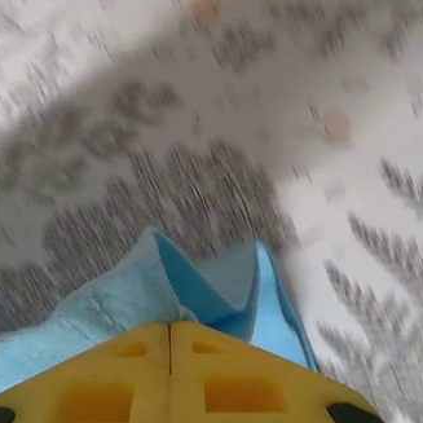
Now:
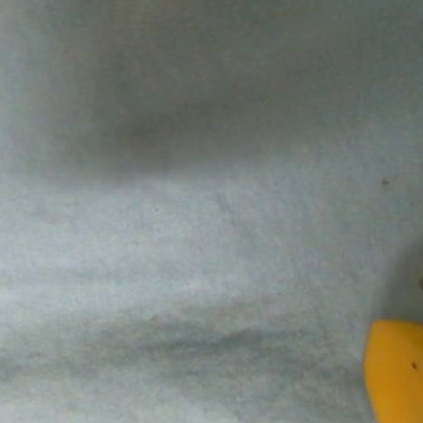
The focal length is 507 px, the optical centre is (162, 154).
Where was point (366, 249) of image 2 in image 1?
out of view
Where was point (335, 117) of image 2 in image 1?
out of view
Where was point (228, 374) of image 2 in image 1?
out of view
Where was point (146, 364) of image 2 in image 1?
out of view
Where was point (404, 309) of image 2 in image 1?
out of view
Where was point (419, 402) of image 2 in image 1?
on the gripper
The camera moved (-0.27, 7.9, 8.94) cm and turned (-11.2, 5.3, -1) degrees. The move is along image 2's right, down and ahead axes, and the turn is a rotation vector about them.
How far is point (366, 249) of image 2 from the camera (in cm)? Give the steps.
In image 1: out of view, so can't triangulate
Depth by eye ≈ 9.6 cm
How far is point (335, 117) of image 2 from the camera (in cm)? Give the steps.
In image 1: out of view, so can't triangulate
Depth by eye ≈ 9.4 cm
